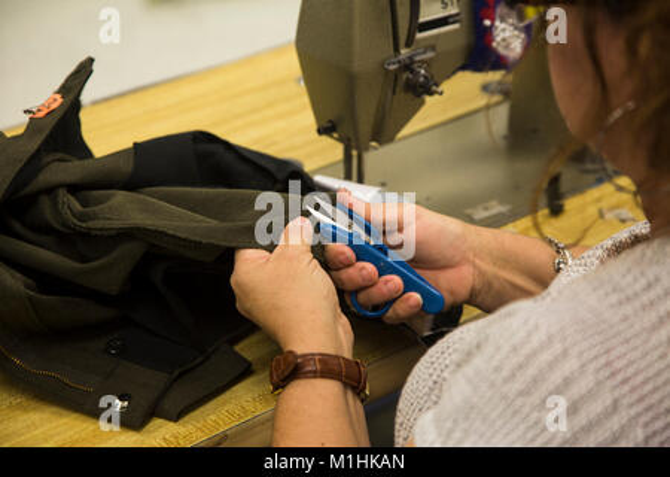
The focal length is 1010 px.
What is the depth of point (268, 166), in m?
0.77
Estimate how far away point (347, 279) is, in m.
0.71
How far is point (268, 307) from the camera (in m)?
0.68
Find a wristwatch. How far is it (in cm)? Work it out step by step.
Pixel: (319, 368)
Endpoints: (270, 367), (367, 374)
Size in the image = sqrt((367 - 270)^2 + (374 - 367)^2) = 97 px
True size ≈ 6.2 cm
Depth = focal length * true size / size in the image = 1010 * 6.2 / 97 = 64.6 cm
